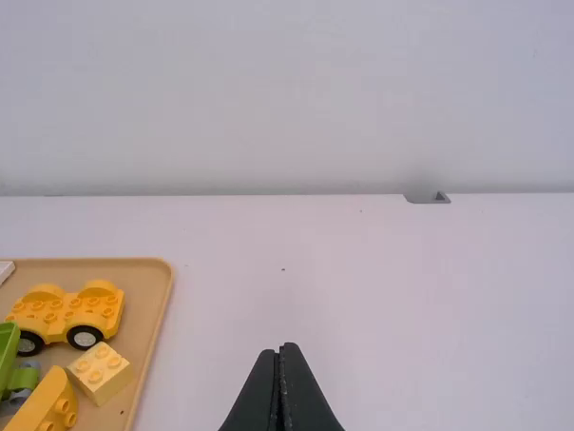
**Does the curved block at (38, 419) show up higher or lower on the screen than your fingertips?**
Lower.

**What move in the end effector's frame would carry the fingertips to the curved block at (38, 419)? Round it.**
Left: 6 inches; down: 6 inches; forward: 4 inches.

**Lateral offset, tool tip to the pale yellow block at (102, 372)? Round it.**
Left: 5 inches.

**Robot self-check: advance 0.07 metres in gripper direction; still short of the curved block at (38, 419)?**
Yes.

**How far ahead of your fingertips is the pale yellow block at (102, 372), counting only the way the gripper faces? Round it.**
5 inches.

